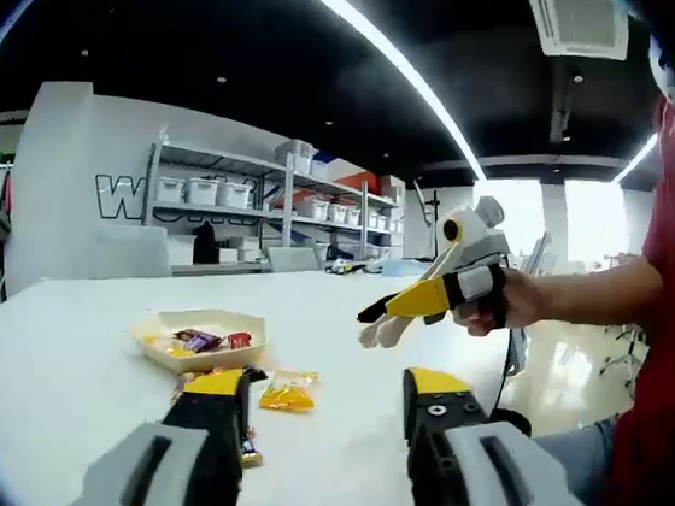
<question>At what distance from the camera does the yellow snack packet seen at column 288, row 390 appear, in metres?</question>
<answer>Approximately 0.216 metres</answer>
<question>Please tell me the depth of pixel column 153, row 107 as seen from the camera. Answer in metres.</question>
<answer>Approximately 1.985 metres</answer>
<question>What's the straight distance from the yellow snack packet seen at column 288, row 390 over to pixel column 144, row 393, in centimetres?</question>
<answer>Approximately 15.7 centimetres</answer>
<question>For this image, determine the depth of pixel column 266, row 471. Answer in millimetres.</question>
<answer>Approximately 121 millimetres</answer>
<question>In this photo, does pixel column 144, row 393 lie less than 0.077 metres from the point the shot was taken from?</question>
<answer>No</answer>
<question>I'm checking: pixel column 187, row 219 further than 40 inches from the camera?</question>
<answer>Yes</answer>
